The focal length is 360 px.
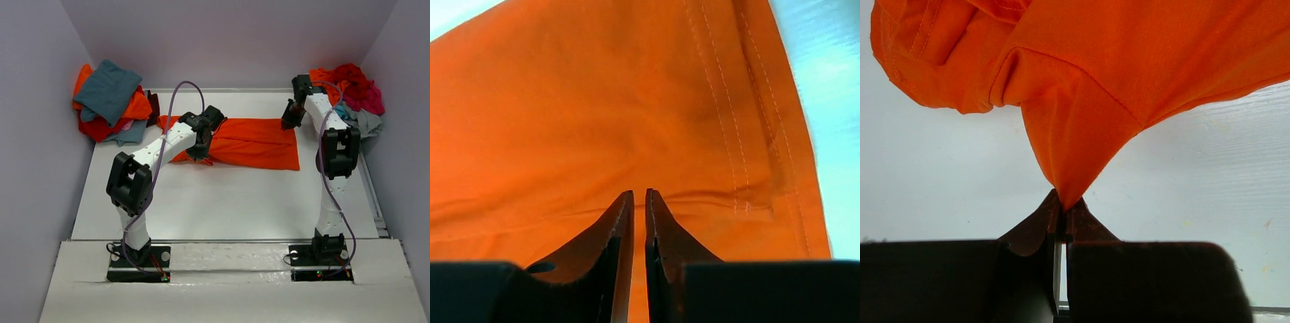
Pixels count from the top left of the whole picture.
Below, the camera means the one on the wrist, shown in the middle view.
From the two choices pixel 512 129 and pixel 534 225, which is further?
pixel 534 225

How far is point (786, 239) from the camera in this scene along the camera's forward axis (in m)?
0.213

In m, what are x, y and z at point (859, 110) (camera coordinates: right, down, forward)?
(0.101, -0.024, 0.166)

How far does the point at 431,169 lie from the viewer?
0.241 meters

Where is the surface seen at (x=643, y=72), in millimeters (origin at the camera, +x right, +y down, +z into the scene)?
(-1, -43, 173)

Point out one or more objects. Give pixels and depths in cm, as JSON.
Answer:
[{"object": "hemmed orange cloth", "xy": [587, 112], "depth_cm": 19.1}]

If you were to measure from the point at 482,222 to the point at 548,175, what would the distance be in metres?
0.080

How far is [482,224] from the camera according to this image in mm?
262

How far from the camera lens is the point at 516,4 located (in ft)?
0.555

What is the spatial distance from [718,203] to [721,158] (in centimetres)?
2.8

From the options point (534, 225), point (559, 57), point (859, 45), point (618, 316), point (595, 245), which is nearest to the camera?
point (595, 245)

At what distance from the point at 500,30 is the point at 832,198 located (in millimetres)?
195

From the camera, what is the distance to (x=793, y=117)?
17.4 cm

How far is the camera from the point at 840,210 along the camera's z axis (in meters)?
0.199

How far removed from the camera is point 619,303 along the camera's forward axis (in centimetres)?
11.1

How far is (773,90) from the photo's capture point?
0.168 meters

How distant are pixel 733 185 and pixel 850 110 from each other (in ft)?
0.223

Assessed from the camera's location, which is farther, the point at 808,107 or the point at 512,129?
the point at 512,129
